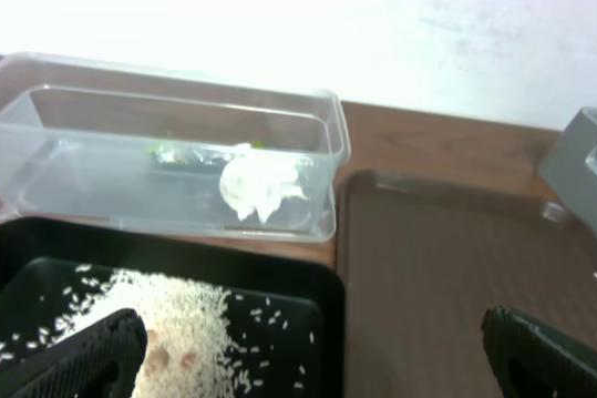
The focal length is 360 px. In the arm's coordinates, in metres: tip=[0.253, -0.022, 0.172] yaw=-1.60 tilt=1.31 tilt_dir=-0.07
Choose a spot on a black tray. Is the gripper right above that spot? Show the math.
Black tray: pixel (17, 266)
Spot straight below the gripper: below the image
Offset right in the image ≈ -0.210 m
Offset up in the image ≈ 0.128 m
Image right, in the arm's axes = (cos(yaw), sin(yaw)) = (cos(-1.60), sin(-1.60)) = (-0.029, -1.000)
Image up, in the arm's axes = (-sin(yaw), cos(yaw)) = (1.000, -0.029)
Move = offset right × image right + offset up × image up = -0.210 × (-0.029, -1.000) + 0.128 × (1.000, -0.029) = (0.134, 0.206) m
Goal = tip + move = (0.253, -0.022) + (0.134, 0.206) = (0.387, 0.184) m
Distance to move = √(0.134² + 0.206²) = 0.246 m
Lined up (within 0.02 m)? 0.246 ≥ 0.02, so no
